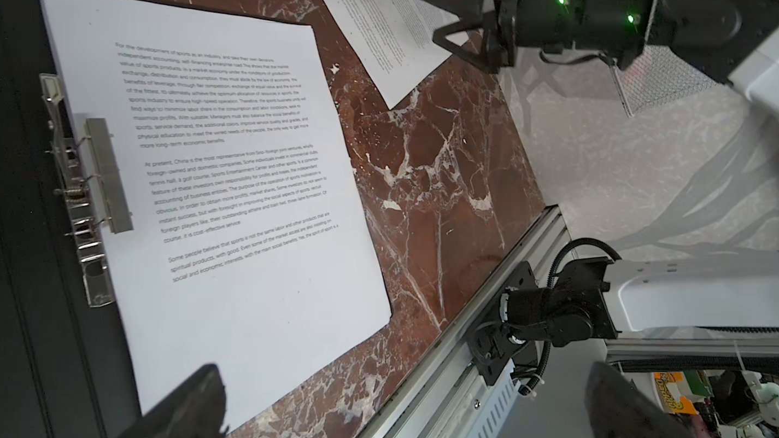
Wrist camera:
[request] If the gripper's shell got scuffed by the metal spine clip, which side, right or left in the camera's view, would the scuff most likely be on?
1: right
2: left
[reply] 2
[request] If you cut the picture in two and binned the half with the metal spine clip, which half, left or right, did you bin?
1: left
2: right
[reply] 1
